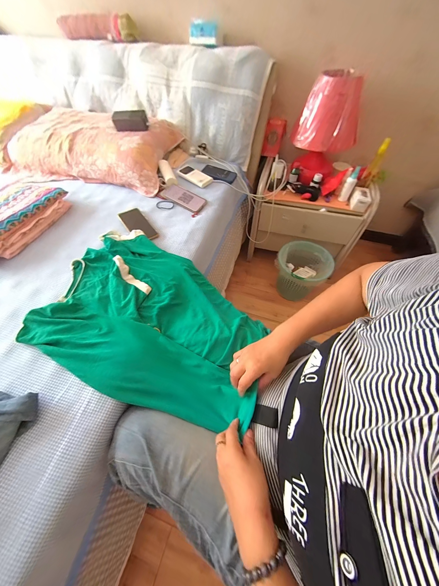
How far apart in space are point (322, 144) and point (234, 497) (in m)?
1.104

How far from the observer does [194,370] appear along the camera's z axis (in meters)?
0.455

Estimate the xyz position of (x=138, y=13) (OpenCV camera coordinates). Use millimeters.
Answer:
(-390, -1349, 959)

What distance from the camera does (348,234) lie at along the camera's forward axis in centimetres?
94.2

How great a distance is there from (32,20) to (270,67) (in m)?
1.307

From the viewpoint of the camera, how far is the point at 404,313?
22.6 cm

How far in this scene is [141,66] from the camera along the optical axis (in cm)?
84.1

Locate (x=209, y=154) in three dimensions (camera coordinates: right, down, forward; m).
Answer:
(-0.049, -0.647, 0.927)

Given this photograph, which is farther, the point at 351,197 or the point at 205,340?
the point at 351,197

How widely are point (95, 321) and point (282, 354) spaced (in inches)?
17.22

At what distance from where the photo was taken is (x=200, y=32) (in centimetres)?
78.1

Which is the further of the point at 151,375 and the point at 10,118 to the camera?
the point at 10,118

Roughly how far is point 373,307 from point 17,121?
4.875 ft

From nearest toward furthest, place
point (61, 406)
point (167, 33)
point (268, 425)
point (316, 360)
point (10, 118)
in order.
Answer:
point (316, 360) → point (268, 425) → point (61, 406) → point (10, 118) → point (167, 33)

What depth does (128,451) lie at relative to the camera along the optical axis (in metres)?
0.364

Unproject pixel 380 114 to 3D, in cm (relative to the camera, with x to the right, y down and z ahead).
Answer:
(71.9, -79.6, 88.8)

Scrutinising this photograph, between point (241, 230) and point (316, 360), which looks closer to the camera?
point (316, 360)

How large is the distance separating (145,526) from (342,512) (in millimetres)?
790

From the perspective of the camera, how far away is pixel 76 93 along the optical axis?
3.064ft

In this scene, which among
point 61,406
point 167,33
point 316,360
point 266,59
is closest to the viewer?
point 316,360

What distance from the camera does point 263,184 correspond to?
946 millimetres

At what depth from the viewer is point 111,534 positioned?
0.429 metres

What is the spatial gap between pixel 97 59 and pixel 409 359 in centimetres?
143.4
